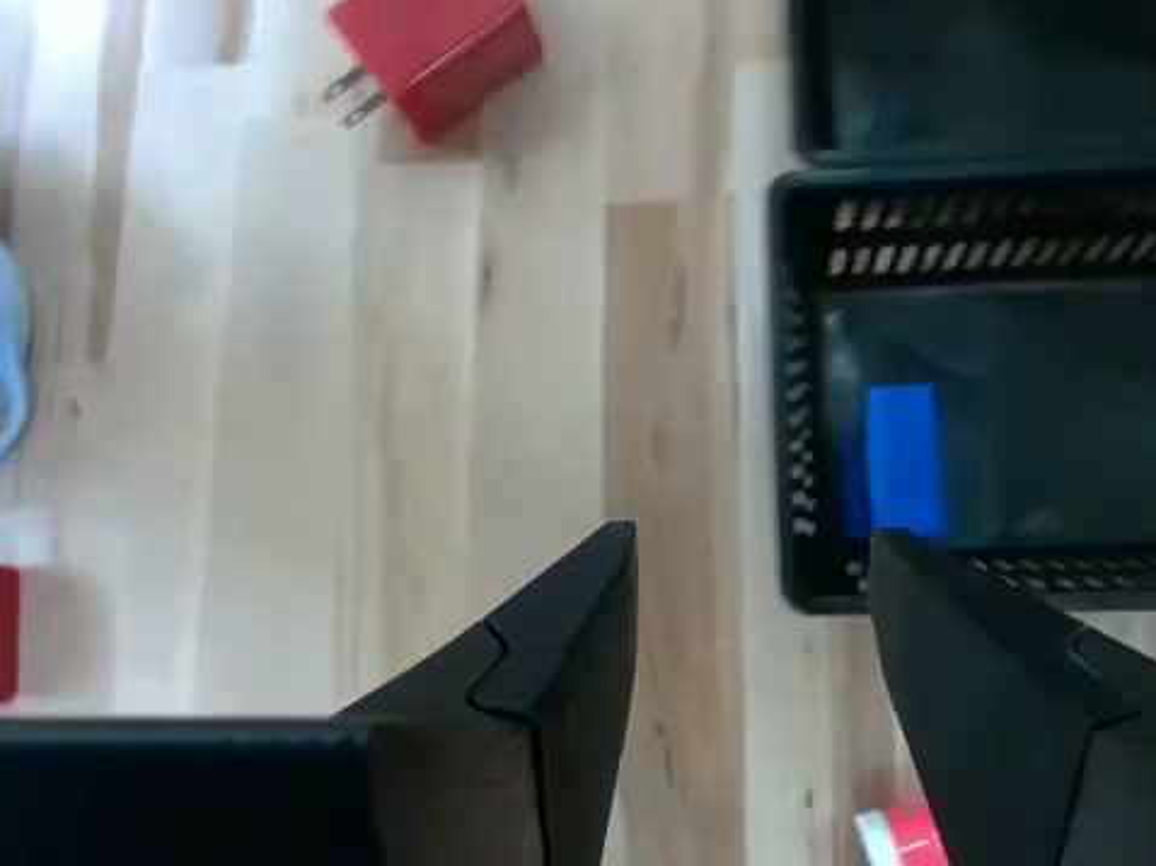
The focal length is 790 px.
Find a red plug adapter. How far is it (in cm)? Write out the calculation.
Location: (443, 47)
Edges: (356, 68), (528, 68)
Size in the image = 528 - 356 = 172 px
Real size: about 5.7 cm
Depth = focal length * real size / size in the image = 790 * 5.7 / 172 = 26.2 cm
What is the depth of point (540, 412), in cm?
26.2
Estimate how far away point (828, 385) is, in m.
0.253
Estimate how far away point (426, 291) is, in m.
0.272
